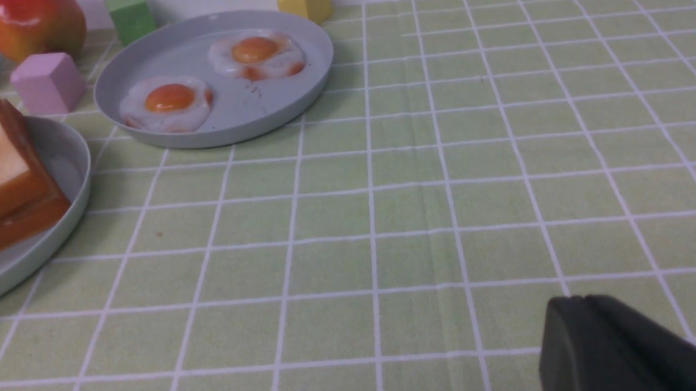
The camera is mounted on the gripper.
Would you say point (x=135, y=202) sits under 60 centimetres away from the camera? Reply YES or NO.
YES
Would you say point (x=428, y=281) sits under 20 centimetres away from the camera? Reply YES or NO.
NO
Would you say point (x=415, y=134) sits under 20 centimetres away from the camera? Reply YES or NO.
NO
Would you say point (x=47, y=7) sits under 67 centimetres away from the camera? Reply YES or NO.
YES
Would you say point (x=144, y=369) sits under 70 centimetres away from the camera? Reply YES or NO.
YES
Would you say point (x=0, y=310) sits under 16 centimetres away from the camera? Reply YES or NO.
NO
